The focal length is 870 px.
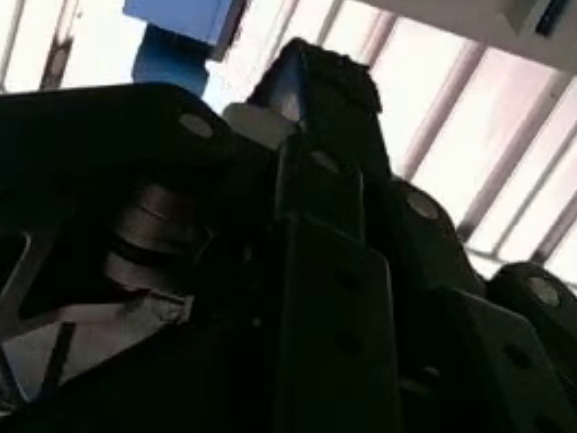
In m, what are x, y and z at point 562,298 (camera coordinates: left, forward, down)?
(-0.038, 0.122, 0.011)

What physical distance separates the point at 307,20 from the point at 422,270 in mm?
253

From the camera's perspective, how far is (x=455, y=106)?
37.4cm

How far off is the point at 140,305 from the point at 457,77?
0.28 m

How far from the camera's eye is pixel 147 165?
102 mm

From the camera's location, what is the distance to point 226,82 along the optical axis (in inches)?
14.42

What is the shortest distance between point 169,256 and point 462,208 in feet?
1.01

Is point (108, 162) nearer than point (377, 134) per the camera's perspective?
Yes

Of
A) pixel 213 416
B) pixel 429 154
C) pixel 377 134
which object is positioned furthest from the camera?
pixel 429 154

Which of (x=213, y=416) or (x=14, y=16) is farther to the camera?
(x=14, y=16)

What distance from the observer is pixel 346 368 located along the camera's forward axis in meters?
0.08

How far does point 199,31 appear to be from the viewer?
0.592 feet

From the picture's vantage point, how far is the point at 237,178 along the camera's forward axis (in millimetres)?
113

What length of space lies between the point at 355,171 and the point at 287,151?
1.1cm

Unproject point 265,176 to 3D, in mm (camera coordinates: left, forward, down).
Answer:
(3, 119, -6)

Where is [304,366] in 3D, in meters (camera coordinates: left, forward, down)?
(-0.001, 0.080, 0.013)

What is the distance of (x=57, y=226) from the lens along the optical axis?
3.87 inches

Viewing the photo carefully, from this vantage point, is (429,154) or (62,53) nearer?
(62,53)

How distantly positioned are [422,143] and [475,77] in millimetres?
38

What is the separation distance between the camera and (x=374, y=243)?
0.12 m

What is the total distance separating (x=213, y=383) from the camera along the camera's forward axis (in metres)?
0.08

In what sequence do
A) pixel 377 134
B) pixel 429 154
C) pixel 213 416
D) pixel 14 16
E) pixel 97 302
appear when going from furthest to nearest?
1. pixel 429 154
2. pixel 14 16
3. pixel 377 134
4. pixel 97 302
5. pixel 213 416
